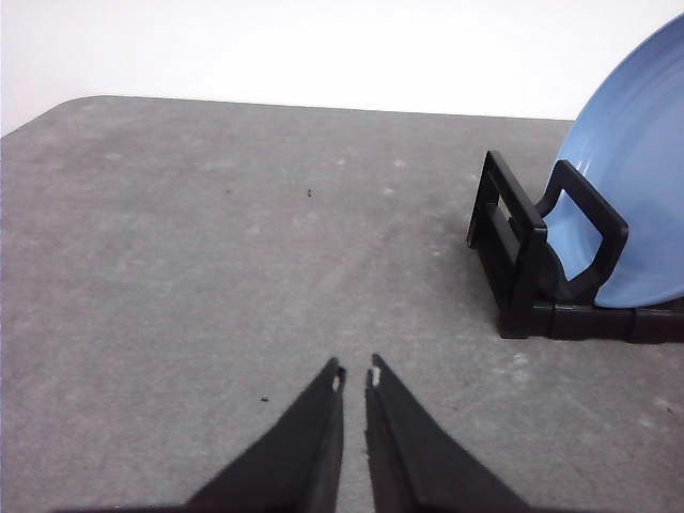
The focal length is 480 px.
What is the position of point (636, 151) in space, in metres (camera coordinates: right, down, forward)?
(0.205, -0.077, 0.357)

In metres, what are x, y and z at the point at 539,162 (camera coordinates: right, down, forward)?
(0.212, -0.108, 0.565)

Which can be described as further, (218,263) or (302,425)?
(218,263)

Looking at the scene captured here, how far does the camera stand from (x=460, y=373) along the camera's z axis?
280 millimetres

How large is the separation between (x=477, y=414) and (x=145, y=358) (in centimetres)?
18.6

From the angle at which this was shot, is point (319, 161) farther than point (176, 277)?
Yes

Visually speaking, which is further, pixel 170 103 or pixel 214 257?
pixel 170 103

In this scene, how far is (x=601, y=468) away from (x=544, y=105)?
585 mm

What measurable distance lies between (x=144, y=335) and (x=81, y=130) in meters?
0.393

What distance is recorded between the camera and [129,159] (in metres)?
0.508

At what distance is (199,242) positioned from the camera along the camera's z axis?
0.381m

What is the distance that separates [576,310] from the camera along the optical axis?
0.301 m

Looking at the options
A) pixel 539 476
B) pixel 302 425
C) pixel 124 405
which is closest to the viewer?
pixel 302 425

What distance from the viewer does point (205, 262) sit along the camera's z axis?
359 mm

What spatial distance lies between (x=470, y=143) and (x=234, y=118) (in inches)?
12.12

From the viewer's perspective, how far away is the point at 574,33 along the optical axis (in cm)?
64.7

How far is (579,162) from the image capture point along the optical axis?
1.278 ft

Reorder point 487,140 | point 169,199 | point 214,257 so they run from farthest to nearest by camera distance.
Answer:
point 487,140 → point 169,199 → point 214,257

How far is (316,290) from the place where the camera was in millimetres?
338

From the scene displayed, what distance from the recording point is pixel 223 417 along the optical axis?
0.245 meters

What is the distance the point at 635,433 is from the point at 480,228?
0.597 ft

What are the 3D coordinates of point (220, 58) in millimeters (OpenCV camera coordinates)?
(-185, -270, 666)

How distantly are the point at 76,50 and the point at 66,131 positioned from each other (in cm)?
17.1
